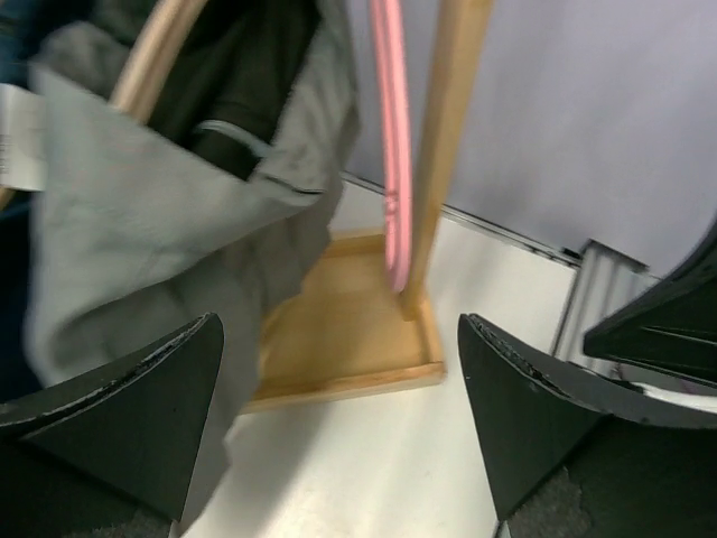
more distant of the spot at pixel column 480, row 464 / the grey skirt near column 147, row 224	the spot at pixel column 480, row 464
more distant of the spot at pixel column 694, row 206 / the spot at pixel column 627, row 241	the spot at pixel column 627, row 241
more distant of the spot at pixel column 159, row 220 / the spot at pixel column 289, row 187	the spot at pixel column 289, row 187
